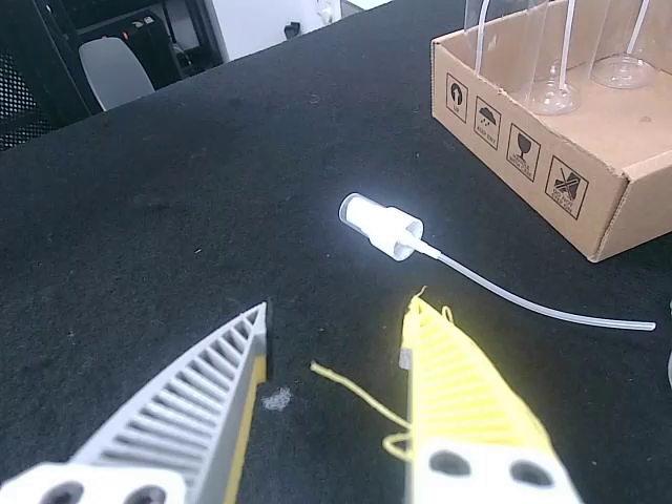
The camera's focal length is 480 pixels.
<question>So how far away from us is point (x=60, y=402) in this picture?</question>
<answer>24.9 centimetres</answer>
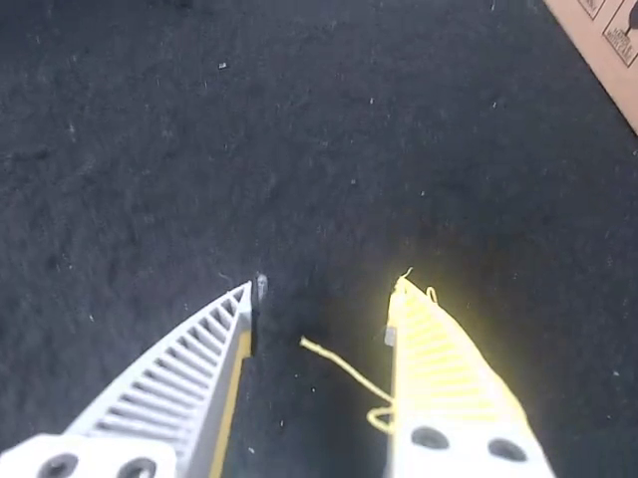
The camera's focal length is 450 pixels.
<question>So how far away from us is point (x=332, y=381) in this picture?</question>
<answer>15.1 centimetres</answer>
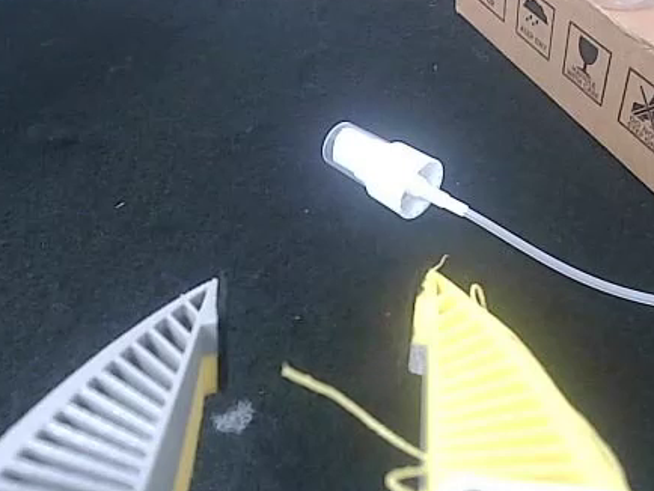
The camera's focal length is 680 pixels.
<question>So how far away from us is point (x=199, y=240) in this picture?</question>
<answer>28.7 centimetres</answer>
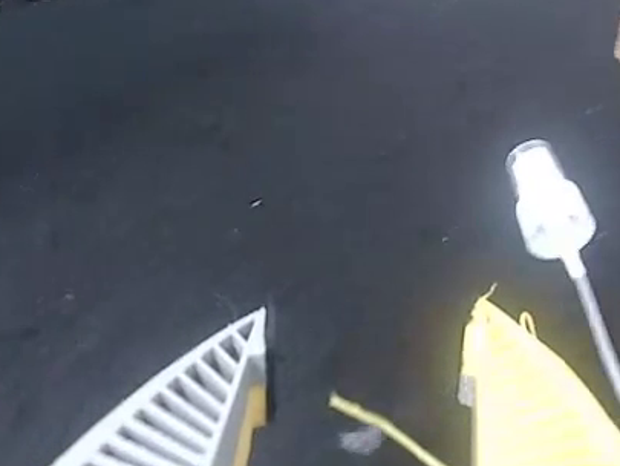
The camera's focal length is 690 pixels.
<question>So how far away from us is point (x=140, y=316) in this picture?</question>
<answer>23.5 centimetres</answer>
